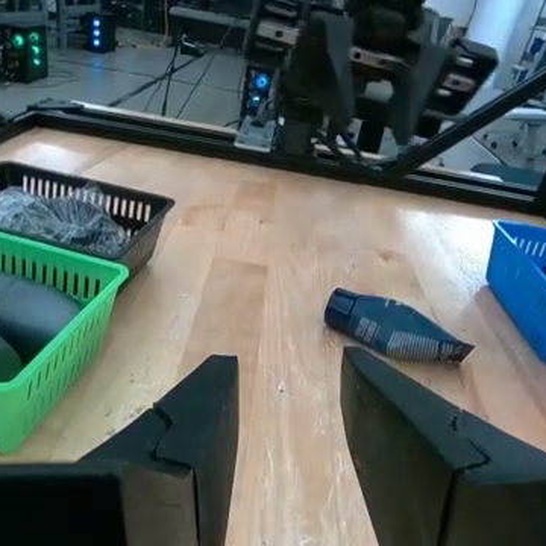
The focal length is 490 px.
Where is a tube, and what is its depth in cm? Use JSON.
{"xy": [398, 328], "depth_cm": 33.5}
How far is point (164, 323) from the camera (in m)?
0.34
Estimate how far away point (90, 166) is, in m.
0.58
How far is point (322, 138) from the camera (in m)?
0.68
